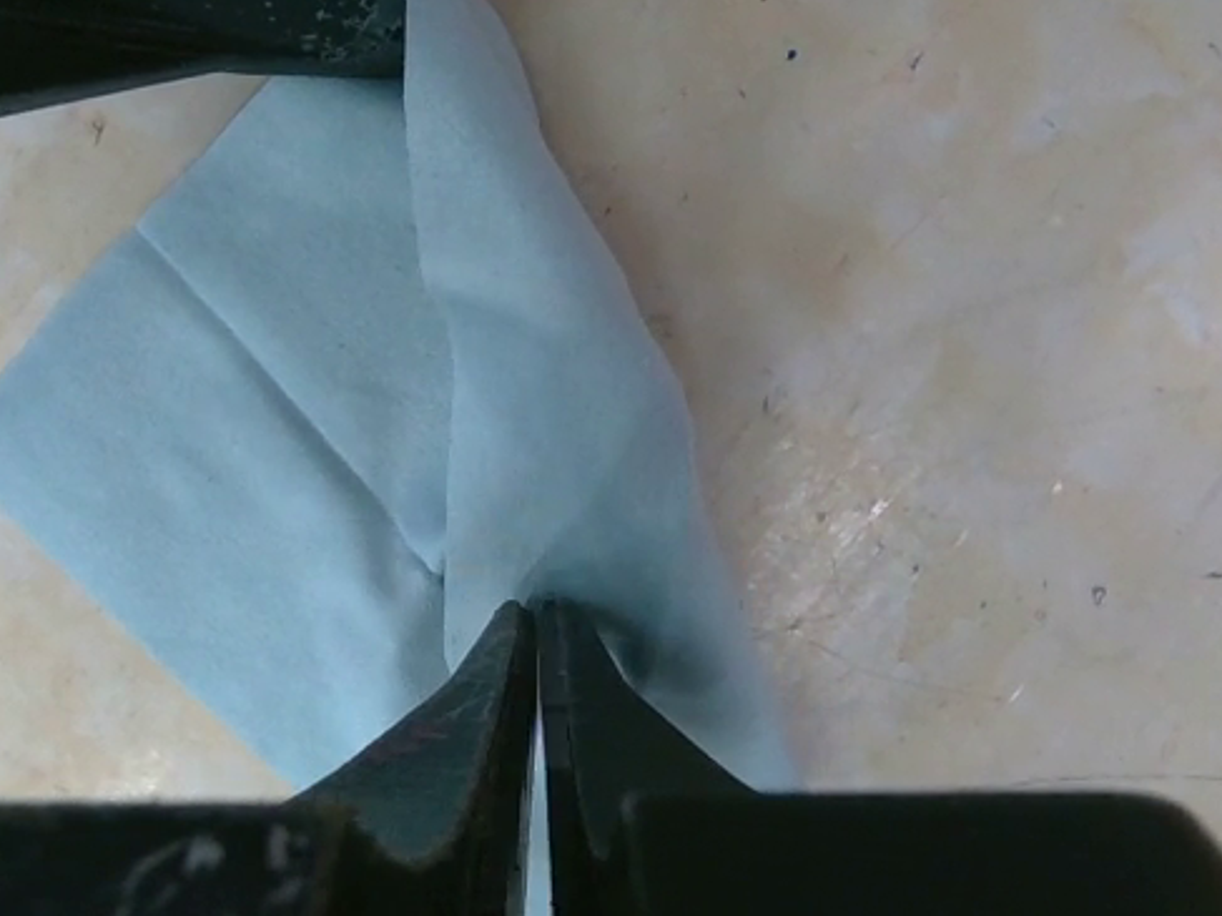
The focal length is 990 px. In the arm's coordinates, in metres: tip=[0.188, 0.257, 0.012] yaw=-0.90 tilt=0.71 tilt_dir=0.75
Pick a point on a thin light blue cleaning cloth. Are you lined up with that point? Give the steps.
Thin light blue cleaning cloth: at (357, 402)
Going straight down, the gripper lands at: (544, 614)
Offset right in the image: about -0.028 m
Offset up in the image: about 0.032 m
Image right, in the arm's axes = (cos(yaw), sin(yaw)) = (cos(-0.90), sin(-0.90)) = (0.622, -0.783)
Image up, in the arm's axes = (-sin(yaw), cos(yaw)) = (0.783, 0.622)
Move = offset right * image right + offset up * image up = -0.028 * (0.622, -0.783) + 0.032 * (0.783, 0.622) = (0.008, 0.042) m
Target = tip + move = (0.188, 0.257) + (0.008, 0.042) = (0.196, 0.299) m
Length of the move = sqrt(0.008^2 + 0.042^2) = 0.043 m
Lined up (within 0.02 m)? 0.043 >= 0.02, so no
